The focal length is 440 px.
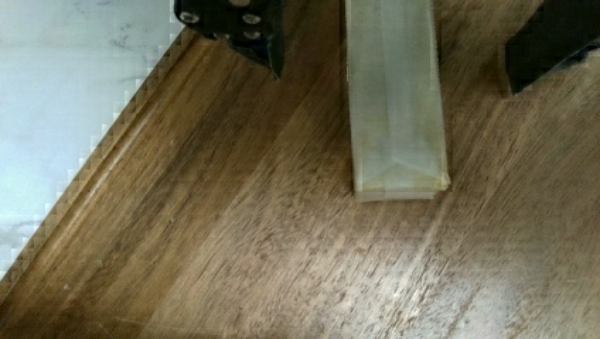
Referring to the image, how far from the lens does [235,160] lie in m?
0.191

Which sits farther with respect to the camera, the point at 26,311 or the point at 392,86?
the point at 26,311

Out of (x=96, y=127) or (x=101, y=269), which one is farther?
(x=96, y=127)

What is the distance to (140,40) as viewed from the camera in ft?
0.745

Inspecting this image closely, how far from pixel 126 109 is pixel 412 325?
0.513 ft

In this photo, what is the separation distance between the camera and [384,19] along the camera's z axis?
0.161m

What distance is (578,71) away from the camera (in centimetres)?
18.0

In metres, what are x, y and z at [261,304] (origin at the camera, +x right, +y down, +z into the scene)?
(-0.019, 0.057, 0.179)

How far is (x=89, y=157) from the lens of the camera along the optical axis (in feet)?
0.664

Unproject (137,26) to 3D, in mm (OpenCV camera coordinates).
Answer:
(-88, -73, 229)

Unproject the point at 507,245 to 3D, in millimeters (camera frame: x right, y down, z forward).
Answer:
(78, 31, 171)

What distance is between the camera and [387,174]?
0.500 feet

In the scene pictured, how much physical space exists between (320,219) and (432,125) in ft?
0.199

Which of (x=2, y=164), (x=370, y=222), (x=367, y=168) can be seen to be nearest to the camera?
(x=367, y=168)

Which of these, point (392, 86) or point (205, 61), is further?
point (205, 61)

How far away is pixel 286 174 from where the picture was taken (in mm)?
187

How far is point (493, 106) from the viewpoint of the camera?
0.595 ft

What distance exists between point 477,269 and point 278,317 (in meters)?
0.081

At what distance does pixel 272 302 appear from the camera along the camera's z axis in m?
0.178

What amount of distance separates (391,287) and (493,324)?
0.130ft

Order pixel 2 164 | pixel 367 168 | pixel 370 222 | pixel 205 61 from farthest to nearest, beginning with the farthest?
1. pixel 2 164
2. pixel 205 61
3. pixel 370 222
4. pixel 367 168

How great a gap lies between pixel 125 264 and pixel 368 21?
142mm

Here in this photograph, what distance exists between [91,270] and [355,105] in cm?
13.4
